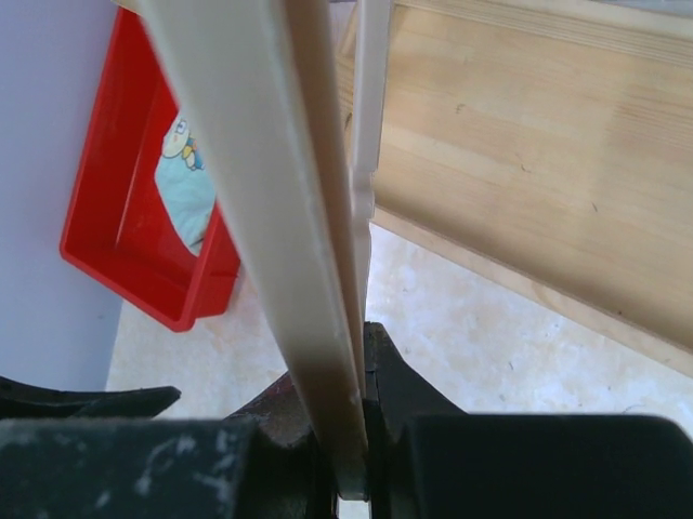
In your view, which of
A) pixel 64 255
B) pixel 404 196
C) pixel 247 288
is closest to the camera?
pixel 404 196

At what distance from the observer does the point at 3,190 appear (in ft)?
2.05

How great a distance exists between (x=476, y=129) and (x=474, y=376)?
0.24 metres

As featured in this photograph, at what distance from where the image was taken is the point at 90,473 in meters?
0.03

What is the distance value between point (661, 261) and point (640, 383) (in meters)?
0.10

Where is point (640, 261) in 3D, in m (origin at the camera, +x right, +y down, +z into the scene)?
(0.244, 0.001, 0.373)

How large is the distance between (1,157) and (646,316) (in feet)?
2.45

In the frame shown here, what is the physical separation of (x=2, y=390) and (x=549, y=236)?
0.43 metres

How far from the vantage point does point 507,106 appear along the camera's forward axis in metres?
0.44

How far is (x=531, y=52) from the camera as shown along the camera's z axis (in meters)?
0.43

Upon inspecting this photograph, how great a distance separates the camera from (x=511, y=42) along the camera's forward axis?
435mm

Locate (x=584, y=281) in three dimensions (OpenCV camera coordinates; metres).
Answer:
(0.207, 0.019, 0.395)

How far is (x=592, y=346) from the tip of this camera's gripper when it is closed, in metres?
0.33

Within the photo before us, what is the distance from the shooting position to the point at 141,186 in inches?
28.65

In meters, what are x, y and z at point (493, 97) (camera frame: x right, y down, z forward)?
(0.142, -0.156, 0.444)

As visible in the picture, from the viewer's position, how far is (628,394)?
1.239ft

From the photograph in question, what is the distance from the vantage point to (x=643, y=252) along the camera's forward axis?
0.37 m

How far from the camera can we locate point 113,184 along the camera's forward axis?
0.71 metres

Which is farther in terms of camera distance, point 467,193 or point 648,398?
point 467,193

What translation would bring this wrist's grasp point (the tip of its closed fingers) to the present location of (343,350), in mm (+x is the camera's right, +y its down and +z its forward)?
(-4, -9, -86)

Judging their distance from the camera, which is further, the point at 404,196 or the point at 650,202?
the point at 404,196

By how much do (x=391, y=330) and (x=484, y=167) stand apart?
192 mm

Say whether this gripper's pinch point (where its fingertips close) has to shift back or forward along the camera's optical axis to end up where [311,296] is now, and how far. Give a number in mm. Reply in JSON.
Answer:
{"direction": "back", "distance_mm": 95}

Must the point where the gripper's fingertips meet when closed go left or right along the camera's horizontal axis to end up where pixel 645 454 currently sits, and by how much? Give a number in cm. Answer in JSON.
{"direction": "right", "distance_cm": 1.7}

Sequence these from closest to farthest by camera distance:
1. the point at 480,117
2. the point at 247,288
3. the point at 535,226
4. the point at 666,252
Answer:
the point at 666,252 < the point at 535,226 < the point at 480,117 < the point at 247,288

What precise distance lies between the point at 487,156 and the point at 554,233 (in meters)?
0.10

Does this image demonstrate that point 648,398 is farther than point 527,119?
No
